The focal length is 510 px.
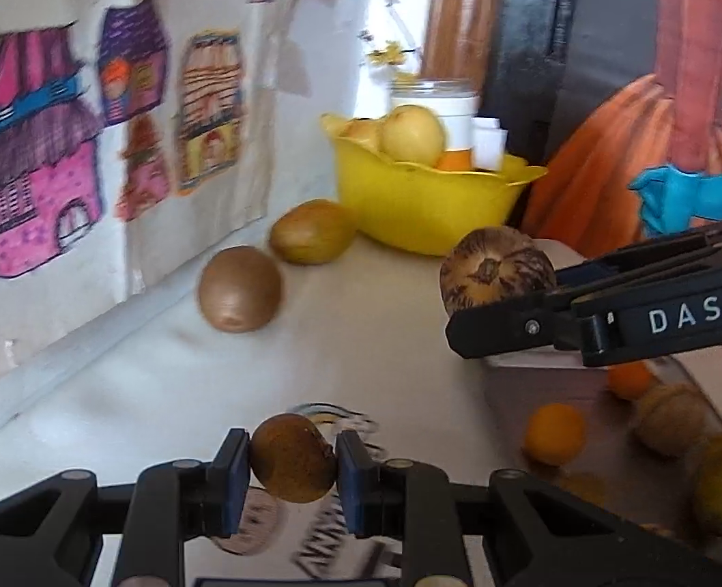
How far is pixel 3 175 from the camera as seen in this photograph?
17.1 cm

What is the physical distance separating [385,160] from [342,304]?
125 millimetres

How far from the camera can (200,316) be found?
32.6 centimetres

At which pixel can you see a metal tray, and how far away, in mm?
(622, 454), 280 mm

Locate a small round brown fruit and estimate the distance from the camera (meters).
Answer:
[293, 459], 0.136 meters

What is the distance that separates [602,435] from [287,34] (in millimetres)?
385

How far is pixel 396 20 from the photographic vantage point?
0.510 m

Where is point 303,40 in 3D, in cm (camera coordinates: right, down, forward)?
(-4.5, -22.6, 41.0)

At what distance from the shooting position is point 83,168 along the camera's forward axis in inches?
8.47

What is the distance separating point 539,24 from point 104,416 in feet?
2.544

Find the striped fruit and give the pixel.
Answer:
[497,270]

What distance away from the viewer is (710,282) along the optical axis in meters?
0.106

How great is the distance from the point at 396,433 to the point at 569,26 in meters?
0.703

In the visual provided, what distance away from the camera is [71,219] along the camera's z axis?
21.7 centimetres

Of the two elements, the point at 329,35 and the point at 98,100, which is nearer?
the point at 98,100

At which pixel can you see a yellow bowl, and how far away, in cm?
(424, 202), 42.4 cm

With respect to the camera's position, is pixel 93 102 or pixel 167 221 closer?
pixel 93 102

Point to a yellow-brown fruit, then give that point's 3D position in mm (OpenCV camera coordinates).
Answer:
(313, 231), at (-38, -50, 404)

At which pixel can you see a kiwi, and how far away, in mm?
(240, 289), 302 mm

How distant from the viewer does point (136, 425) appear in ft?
0.759

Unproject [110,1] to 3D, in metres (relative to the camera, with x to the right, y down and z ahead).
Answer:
(-0.113, -0.142, 0.190)

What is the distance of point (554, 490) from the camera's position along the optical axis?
8.9cm

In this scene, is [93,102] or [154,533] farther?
[93,102]
